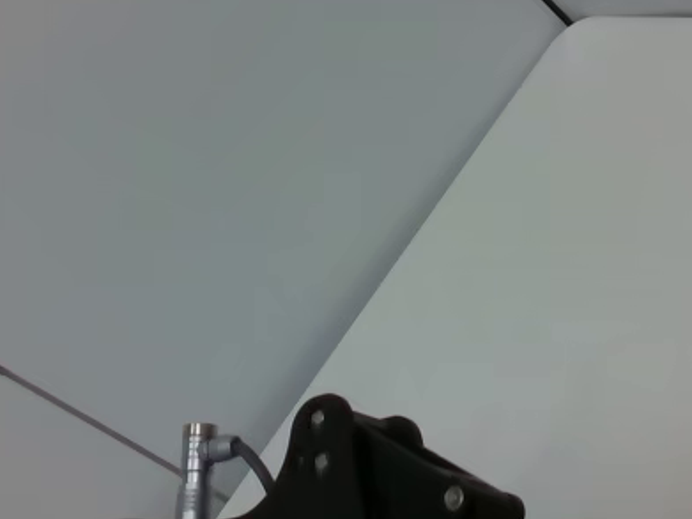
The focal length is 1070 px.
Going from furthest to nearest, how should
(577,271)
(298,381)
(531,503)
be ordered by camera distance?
(298,381), (577,271), (531,503)

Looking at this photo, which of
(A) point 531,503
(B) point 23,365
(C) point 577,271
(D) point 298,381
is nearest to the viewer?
(A) point 531,503

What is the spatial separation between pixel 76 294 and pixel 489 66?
12.46 inches

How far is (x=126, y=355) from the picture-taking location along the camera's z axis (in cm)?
67.8

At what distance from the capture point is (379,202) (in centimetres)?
72.7

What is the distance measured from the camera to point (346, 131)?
0.704m

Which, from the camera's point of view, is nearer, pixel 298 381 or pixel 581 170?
pixel 581 170

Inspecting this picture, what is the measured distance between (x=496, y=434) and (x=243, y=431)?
22.3cm

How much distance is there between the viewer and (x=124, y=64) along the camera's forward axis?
2.084 ft

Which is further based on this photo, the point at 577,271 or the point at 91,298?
the point at 91,298

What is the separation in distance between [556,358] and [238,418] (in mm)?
252

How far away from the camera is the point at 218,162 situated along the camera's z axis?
673mm

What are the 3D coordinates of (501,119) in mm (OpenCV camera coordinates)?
(107, -96, 730)

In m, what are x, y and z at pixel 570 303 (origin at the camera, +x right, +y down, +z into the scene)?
(0.118, 0.023, 0.568)

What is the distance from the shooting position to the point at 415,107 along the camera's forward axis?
721 millimetres

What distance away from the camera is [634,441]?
48.2cm

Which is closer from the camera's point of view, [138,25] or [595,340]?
[595,340]

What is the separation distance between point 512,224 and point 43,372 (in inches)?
11.79

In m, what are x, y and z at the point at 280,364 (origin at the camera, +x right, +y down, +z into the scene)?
(-0.044, 0.070, 0.723)

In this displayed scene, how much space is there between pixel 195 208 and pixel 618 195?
0.849 ft

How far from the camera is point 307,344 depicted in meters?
0.728

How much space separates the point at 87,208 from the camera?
0.646 m

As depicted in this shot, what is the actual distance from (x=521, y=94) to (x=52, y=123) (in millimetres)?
313
